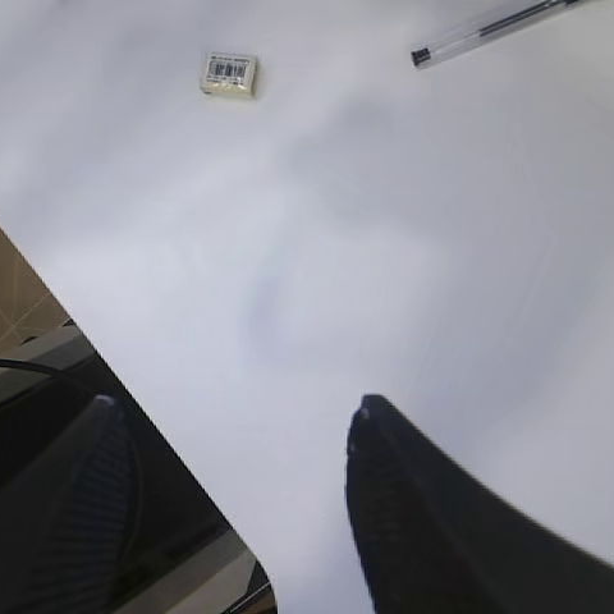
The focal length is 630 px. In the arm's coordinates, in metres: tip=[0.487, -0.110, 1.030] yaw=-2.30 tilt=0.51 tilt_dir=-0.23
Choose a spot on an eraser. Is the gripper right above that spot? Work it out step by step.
Eraser: at (230, 72)
Where the gripper would land: (336, 333)
Offset right in the picture ≈ -0.063 m
Offset up in the picture ≈ 0.156 m
Picture right, in the arm's axes = (cos(yaw), sin(yaw)) = (cos(-2.30), sin(-2.30)) = (-0.666, -0.746)
Picture up, in the arm's axes = (-sin(yaw), cos(yaw)) = (0.746, -0.666)
Move = offset right × picture right + offset up × picture up = -0.063 × (-0.666, -0.746) + 0.156 × (0.746, -0.666) = (0.158, -0.057) m
Goal = tip + move = (0.487, -0.110) + (0.158, -0.057) = (0.645, -0.167) m
Distance to move = √(0.158² + (-0.057)²) = 0.168 m
Lined up (within 0.02 m)? 0.168 ≥ 0.02, so no
